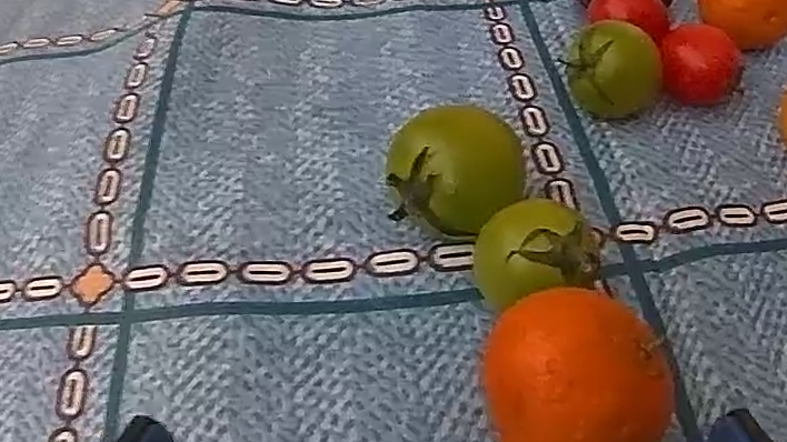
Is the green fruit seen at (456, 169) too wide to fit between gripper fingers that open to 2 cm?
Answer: yes
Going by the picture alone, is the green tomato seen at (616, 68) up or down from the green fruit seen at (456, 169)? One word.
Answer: up
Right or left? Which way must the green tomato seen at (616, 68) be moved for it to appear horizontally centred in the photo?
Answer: left
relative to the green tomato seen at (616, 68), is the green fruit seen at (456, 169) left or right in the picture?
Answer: left
